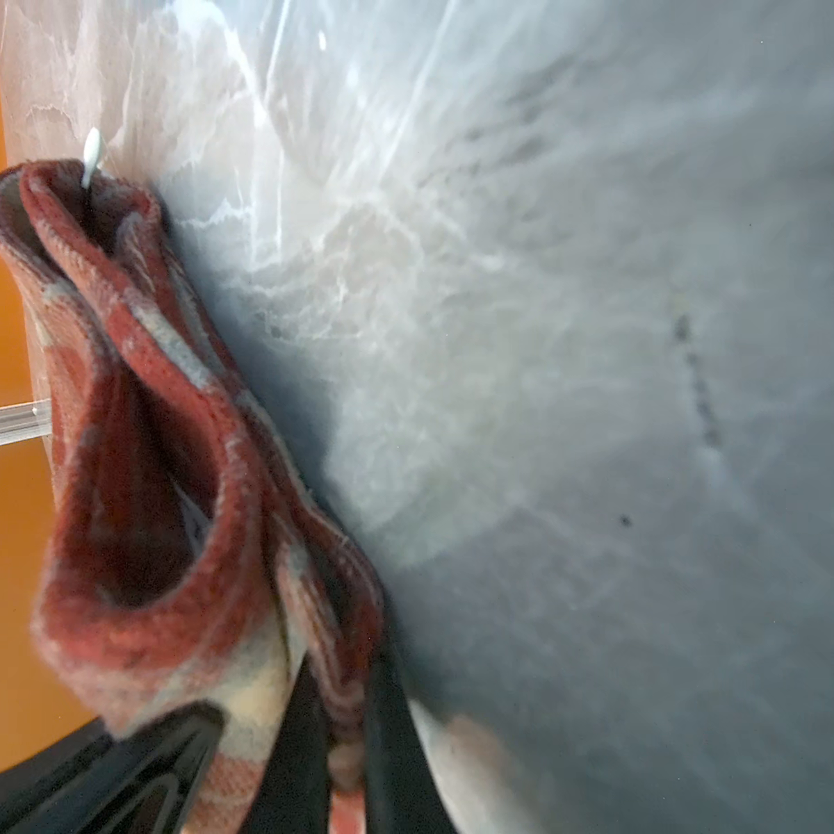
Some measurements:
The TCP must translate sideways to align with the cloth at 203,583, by 0.9 inches left.
